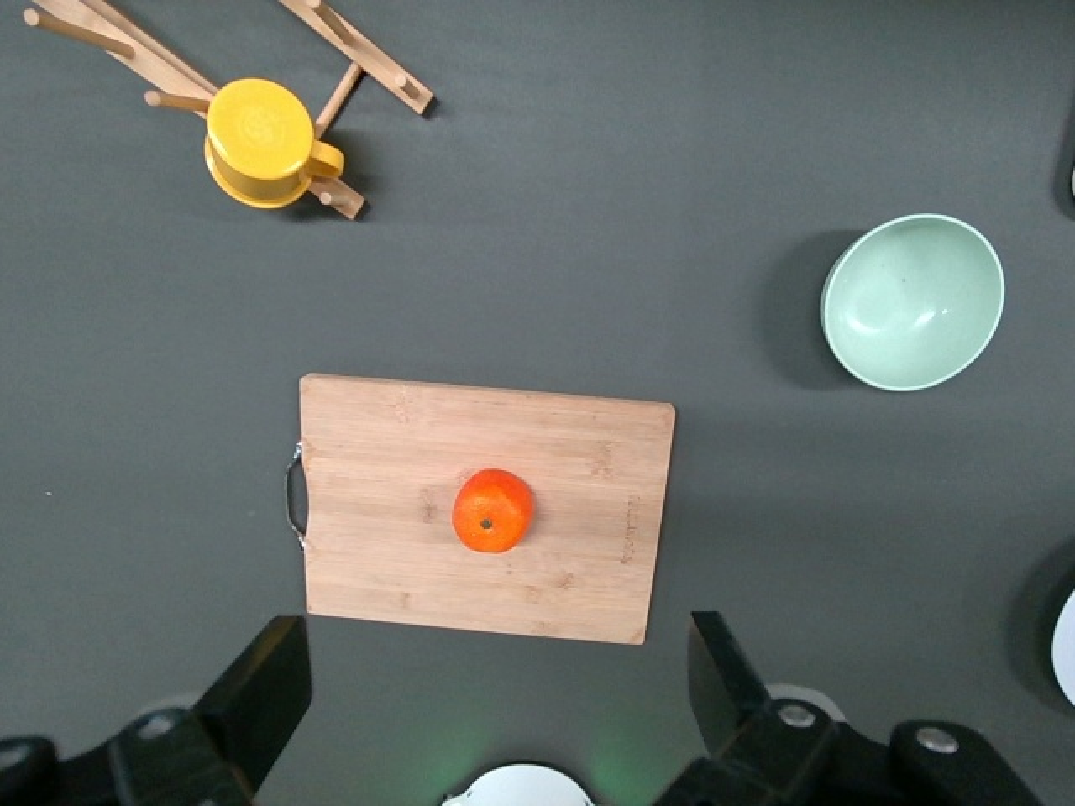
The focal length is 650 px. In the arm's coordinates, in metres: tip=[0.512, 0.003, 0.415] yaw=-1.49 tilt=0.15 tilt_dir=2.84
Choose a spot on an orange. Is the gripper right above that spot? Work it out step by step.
Orange: pixel (492, 511)
Spot straight below the gripper: (557, 370)
Error right in the picture ~ -0.053 m
Error up in the picture ~ -0.104 m
Picture right, in the arm's axes = (cos(yaw), sin(yaw)) = (cos(-1.49), sin(-1.49)) = (0.081, -0.997)
Picture up, in the arm's axes = (-sin(yaw), cos(yaw)) = (0.997, 0.081)
Move = error right * picture right + error up * picture up = -0.053 * (0.081, -0.997) + (-0.104) * (0.997, 0.081) = (-0.108, 0.044) m
New position = tip + move = (0.512, 0.003) + (-0.108, 0.044) = (0.404, 0.047) m
Distance to move = sqrt((-0.108)**2 + 0.044**2) = 0.117 m
Lined up (within 0.02 m)? 0.117 >= 0.02, so no
